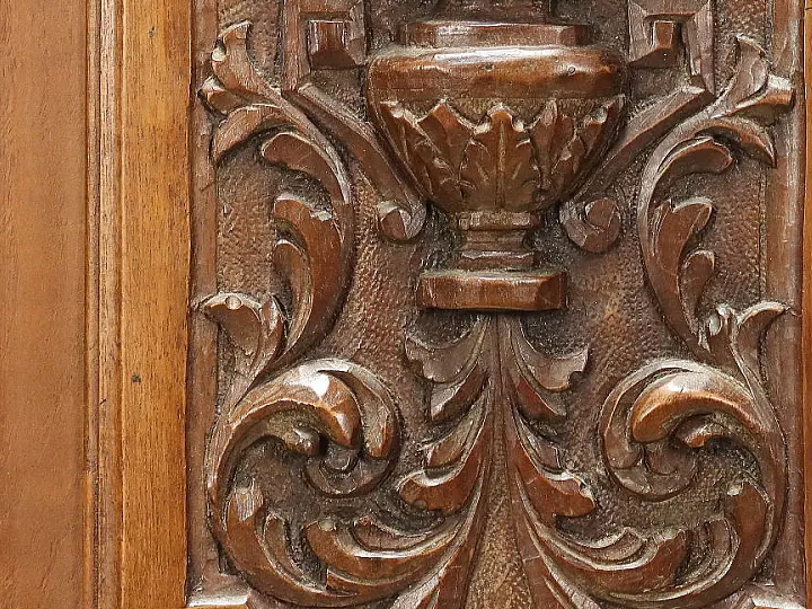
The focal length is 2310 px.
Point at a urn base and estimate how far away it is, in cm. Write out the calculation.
Location: (492, 290)
Edges: (417, 290), (566, 290)
Span in pixels = 566 − 417 = 149 px
Physical span ≈ 4.5 cm
Depth = focal length × physical span / span in pixels = 2310 × 4.5 / 149 = 69.8 cm
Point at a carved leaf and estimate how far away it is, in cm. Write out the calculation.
Location: (331, 452)
Edges: (247, 576), (345, 360)
Span in pixels = √((345 − 247)² + (576 − 360)²) = 237 px
Physical span ≈ 7.2 cm
Depth = focal length × physical span / span in pixels = 2310 × 7.2 / 237 = 70.2 cm
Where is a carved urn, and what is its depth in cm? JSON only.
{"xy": [496, 116], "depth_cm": 68.5}
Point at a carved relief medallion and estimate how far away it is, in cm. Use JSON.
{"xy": [497, 60], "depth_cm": 68.7}
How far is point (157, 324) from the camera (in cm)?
70.1
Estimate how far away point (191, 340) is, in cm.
70.3
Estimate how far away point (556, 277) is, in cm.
69.6
